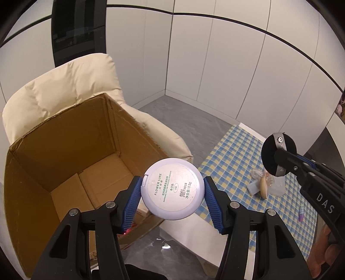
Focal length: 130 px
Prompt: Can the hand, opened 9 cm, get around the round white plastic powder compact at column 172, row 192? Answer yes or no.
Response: yes

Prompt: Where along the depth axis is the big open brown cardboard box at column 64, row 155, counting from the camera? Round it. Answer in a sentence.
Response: The big open brown cardboard box at column 64, row 155 lies at roughly 27 cm from the camera.

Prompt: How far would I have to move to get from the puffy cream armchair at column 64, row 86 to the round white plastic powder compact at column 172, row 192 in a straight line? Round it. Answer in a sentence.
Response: The real-world distance between the puffy cream armchair at column 64, row 86 and the round white plastic powder compact at column 172, row 192 is approximately 51 cm.

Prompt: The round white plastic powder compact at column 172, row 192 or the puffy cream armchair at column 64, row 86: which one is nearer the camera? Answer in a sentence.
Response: Of the two, the round white plastic powder compact at column 172, row 192 and the puffy cream armchair at column 64, row 86, the one nearest the camera is the round white plastic powder compact.

